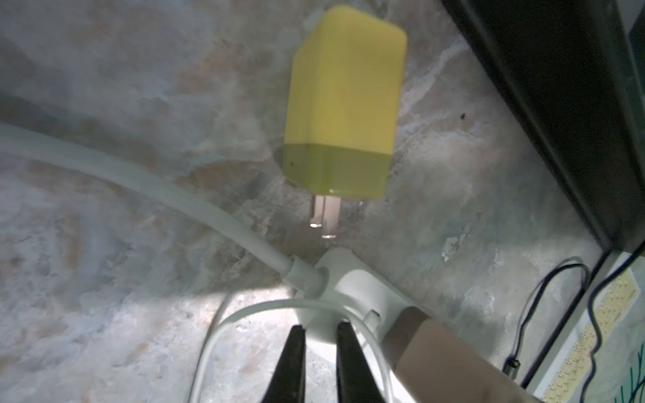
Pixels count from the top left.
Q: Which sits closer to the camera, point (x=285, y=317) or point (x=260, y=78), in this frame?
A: Point (x=260, y=78).
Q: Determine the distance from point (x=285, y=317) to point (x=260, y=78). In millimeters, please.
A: 102 millimeters.
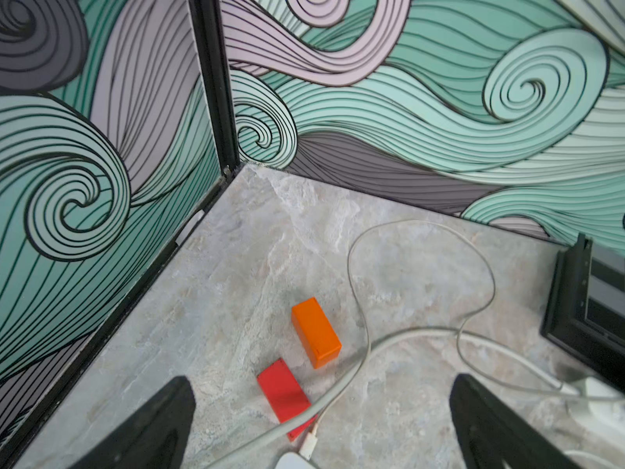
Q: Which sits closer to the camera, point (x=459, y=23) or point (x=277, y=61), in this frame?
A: Point (x=459, y=23).
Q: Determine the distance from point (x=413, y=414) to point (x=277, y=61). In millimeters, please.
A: 469 millimeters.
